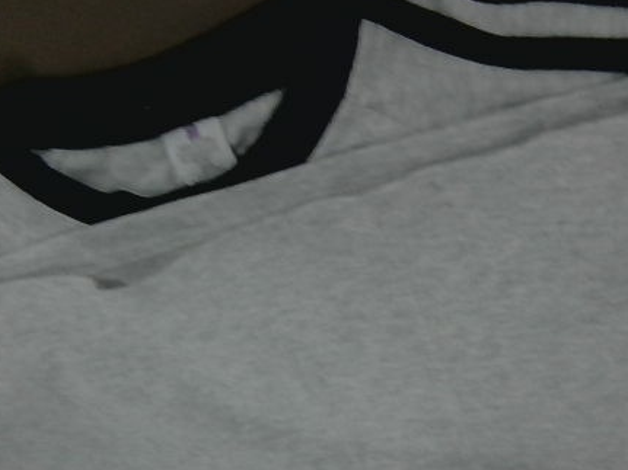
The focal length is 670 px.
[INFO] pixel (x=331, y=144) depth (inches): 10.7
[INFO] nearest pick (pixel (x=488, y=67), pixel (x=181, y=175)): pixel (x=488, y=67)
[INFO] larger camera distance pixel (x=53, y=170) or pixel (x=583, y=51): pixel (x=53, y=170)
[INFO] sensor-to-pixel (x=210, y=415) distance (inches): 13.1
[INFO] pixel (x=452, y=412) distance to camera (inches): 11.7
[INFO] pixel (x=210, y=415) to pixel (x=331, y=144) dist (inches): 5.9
